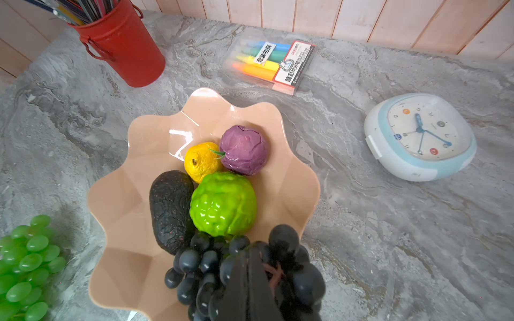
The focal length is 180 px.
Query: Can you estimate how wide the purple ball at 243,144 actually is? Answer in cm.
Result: 5.7 cm.
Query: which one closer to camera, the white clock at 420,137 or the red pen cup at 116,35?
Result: The white clock.
